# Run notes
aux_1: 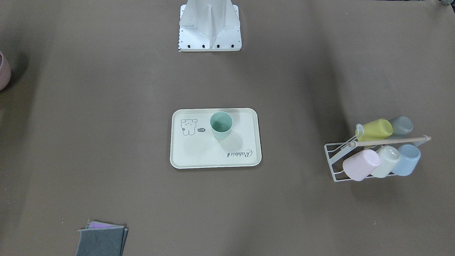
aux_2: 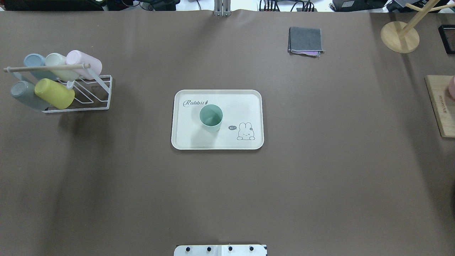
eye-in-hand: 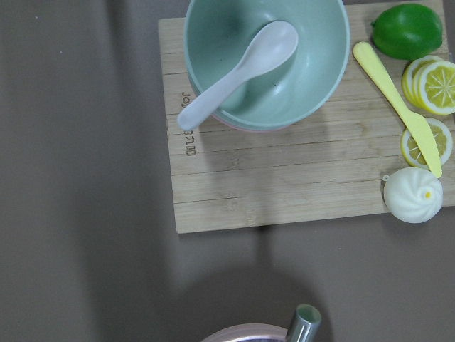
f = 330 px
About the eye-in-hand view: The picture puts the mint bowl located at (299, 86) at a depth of 12.1 in.
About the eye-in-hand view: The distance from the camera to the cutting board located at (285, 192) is 14.4 in.
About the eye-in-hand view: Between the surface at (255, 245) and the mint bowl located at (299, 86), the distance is 7.1 in.
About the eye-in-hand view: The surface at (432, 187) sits 13.3 in from the camera.
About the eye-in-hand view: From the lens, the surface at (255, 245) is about 14.5 in away.
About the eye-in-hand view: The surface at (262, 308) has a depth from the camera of 14.5 in.
